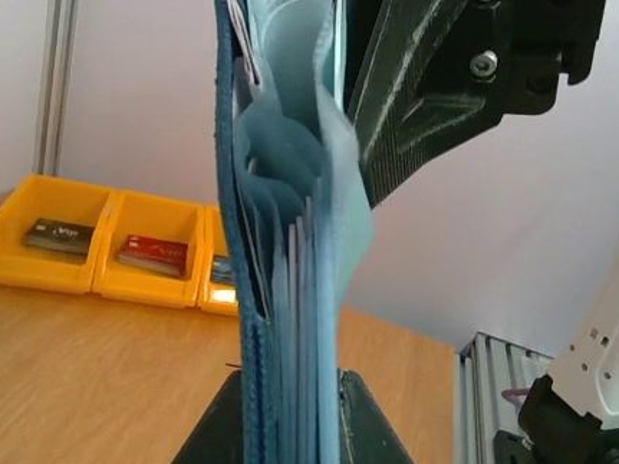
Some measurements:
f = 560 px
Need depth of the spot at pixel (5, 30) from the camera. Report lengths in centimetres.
72.4cm
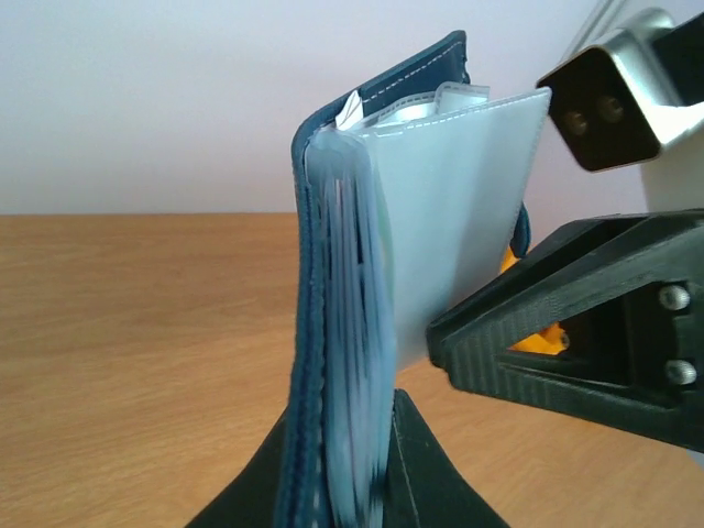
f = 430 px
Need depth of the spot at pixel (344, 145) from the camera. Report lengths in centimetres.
8.0cm
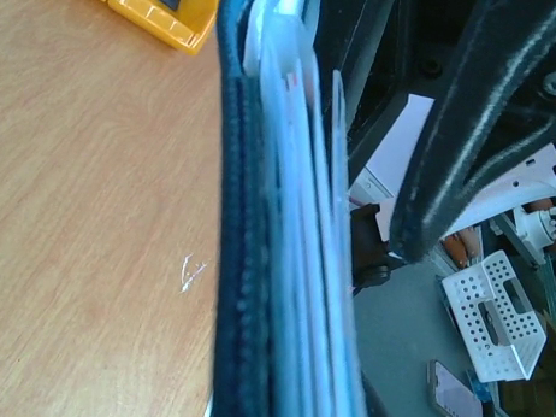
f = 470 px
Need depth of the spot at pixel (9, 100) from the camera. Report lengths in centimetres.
43.1cm
